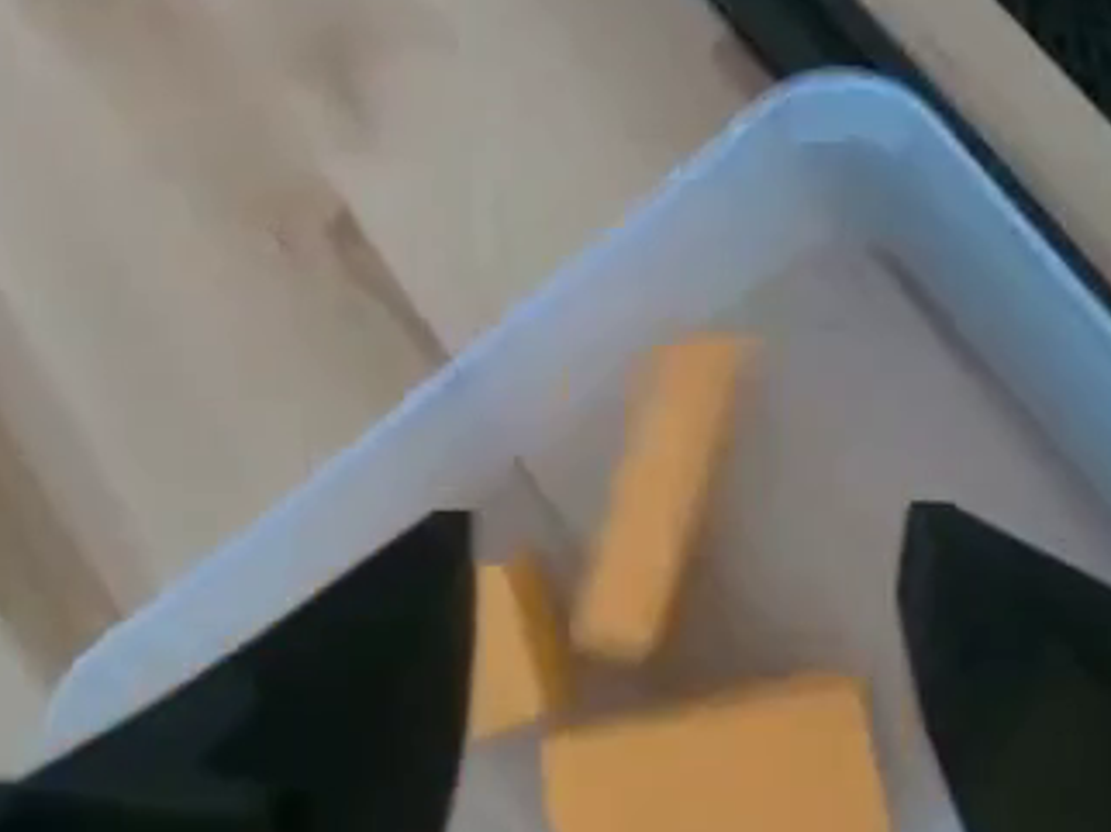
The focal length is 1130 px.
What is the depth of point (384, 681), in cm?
7.5
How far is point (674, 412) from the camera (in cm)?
23.2
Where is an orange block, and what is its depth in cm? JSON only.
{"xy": [719, 792], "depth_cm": 20.0}
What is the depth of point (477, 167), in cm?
26.2
